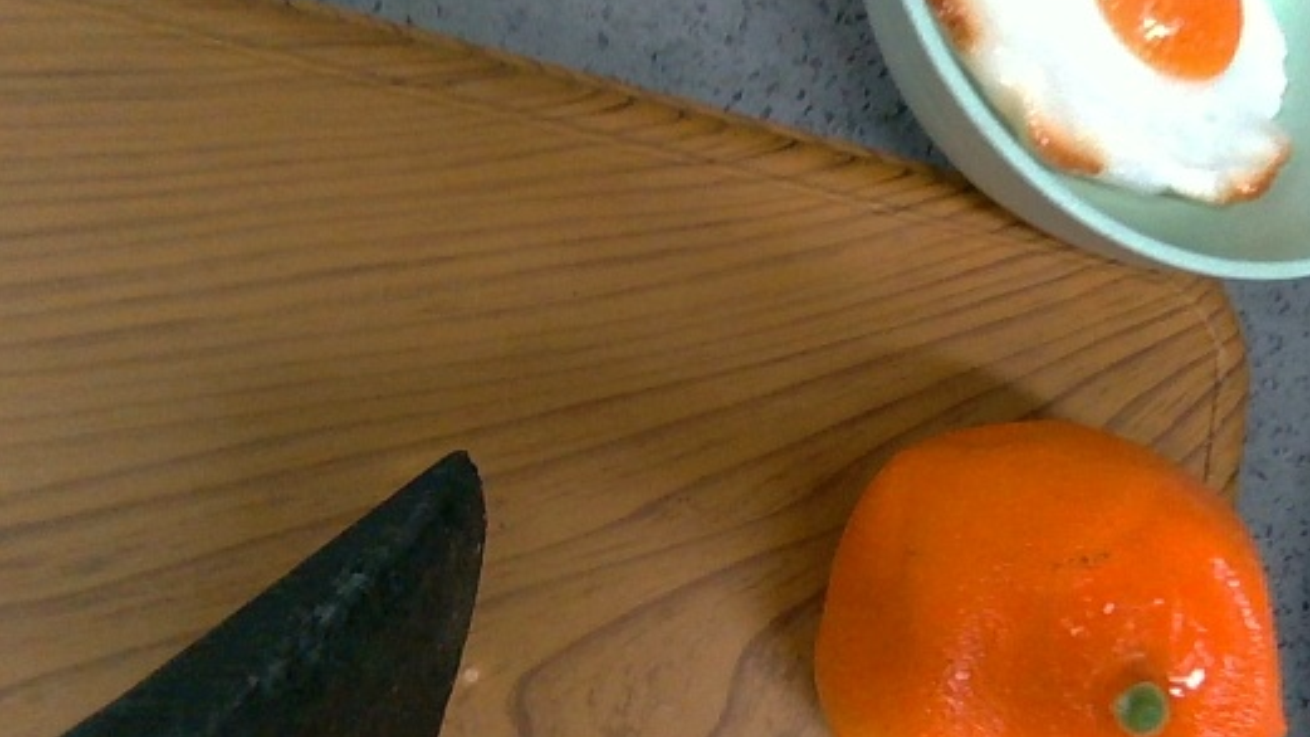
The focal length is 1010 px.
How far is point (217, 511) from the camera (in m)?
0.15
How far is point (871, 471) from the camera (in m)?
0.19
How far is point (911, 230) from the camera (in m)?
0.19
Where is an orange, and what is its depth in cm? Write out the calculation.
Pixel: (1044, 655)
Endpoints: (819, 684), (1274, 639)
Apparent size = √((1274 − 819)² + (684 − 639)²) = 457 px
True size ≈ 6.6 cm
Depth = focal length × true size ÷ apparent size = 1010 × 6.6 ÷ 457 = 14.6 cm
